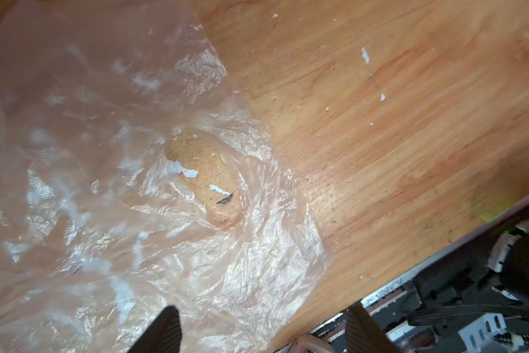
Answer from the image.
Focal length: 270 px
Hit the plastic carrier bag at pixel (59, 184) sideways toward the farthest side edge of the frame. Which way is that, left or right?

Right.

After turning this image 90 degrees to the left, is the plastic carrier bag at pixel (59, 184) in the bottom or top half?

Bottom.

